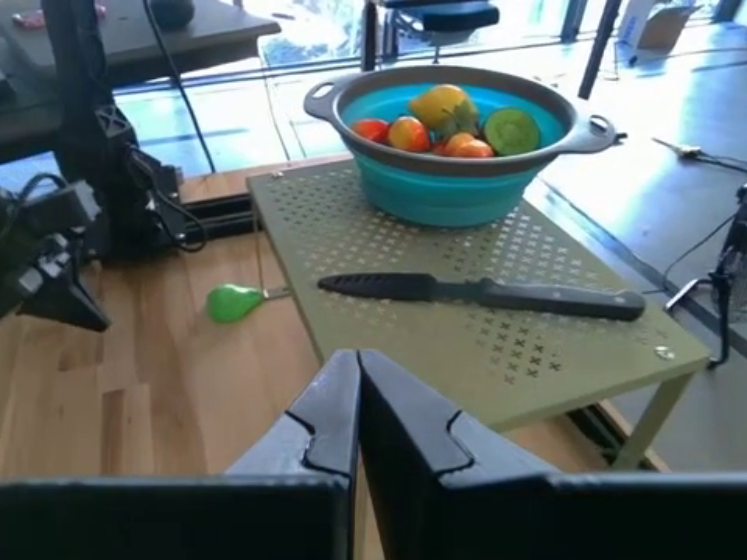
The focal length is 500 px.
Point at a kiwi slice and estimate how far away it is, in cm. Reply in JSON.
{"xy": [511, 125], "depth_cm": 42.7}
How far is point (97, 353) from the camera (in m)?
0.521
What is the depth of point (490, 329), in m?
0.330
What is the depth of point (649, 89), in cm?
340.8
